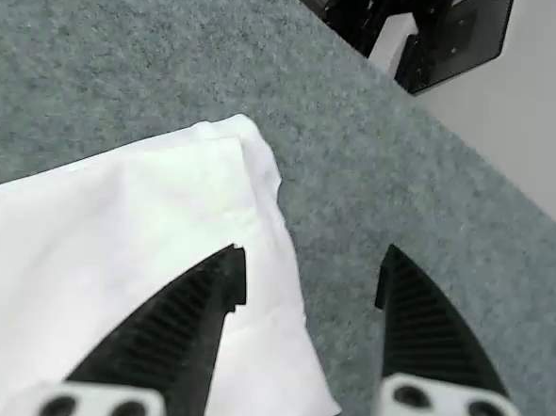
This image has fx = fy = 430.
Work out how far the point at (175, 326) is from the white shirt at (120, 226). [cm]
About 11.5 cm, straight-line.
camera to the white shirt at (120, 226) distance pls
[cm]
Around 20.0 cm.
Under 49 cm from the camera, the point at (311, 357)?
Yes.
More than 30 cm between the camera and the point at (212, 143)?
No.
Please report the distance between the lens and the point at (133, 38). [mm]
Roughly 210 mm from the viewpoint.
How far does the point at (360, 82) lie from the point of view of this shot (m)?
0.269 m, roughly.
